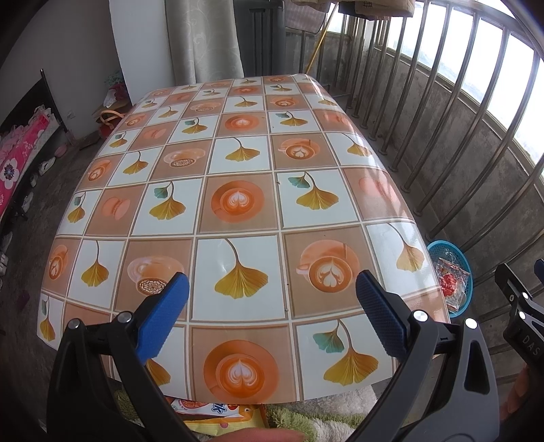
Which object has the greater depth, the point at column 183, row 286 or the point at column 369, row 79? The point at column 369, row 79.
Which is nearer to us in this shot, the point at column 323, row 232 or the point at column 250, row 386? The point at column 250, row 386.
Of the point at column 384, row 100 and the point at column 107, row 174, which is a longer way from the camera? The point at column 384, row 100.
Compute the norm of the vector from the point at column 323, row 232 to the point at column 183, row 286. Approximately 16.7 cm.
